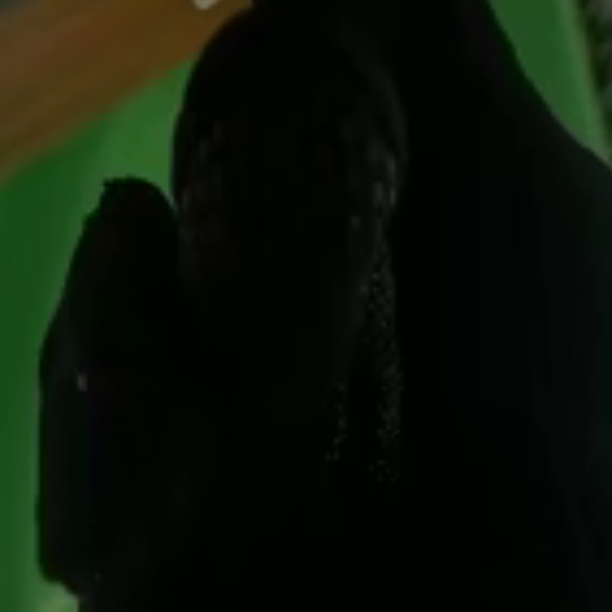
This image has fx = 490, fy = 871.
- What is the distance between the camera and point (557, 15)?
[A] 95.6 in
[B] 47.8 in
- [B]
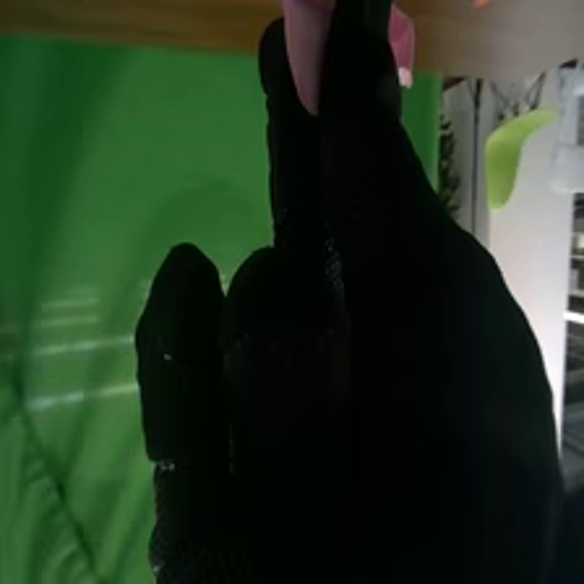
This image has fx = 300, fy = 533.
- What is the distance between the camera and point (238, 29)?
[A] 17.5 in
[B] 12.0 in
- [B]
